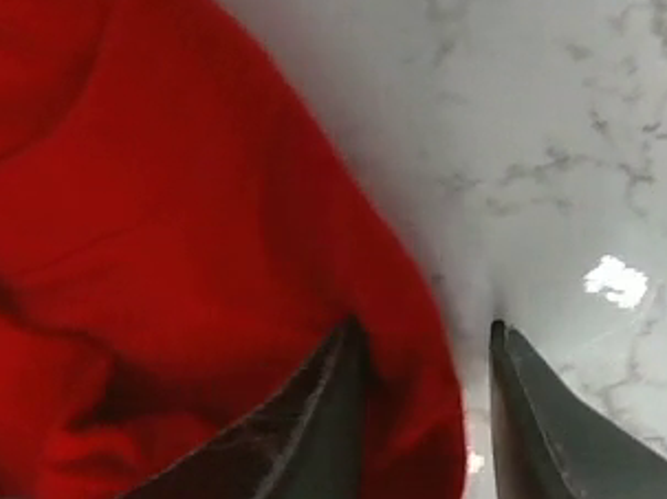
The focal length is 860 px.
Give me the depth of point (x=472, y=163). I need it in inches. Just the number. 5.2
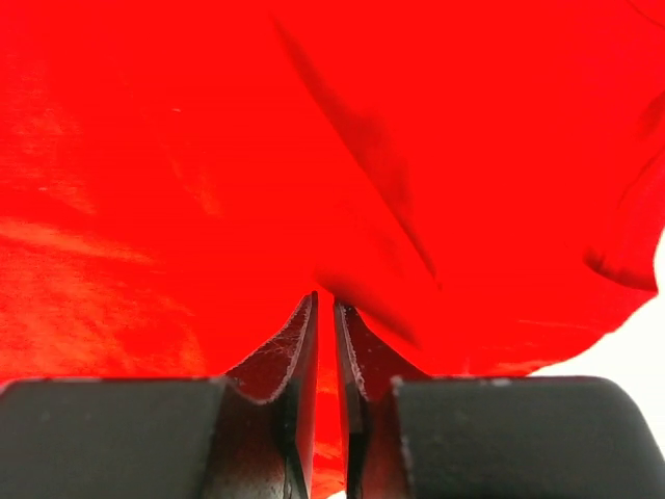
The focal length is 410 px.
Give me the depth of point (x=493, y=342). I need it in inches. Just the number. 7.6
